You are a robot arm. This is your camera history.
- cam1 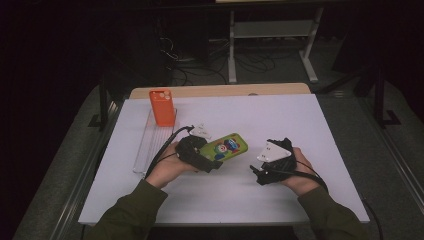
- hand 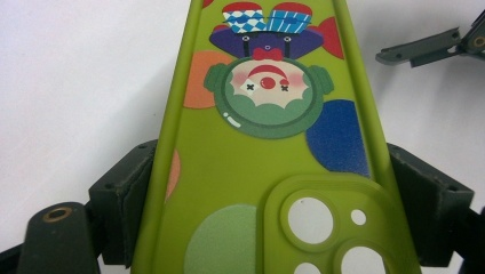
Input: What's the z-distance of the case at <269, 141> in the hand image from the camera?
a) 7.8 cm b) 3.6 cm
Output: a)
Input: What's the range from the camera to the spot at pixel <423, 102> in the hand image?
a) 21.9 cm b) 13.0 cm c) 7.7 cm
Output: a)
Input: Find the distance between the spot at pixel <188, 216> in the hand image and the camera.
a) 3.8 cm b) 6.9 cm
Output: b)
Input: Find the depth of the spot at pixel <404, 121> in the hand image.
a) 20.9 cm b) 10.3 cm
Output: a)
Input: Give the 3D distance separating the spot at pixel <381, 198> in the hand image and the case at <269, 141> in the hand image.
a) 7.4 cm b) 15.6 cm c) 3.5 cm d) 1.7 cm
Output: c)
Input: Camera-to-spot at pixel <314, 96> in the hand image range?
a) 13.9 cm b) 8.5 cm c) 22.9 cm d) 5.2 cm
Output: b)
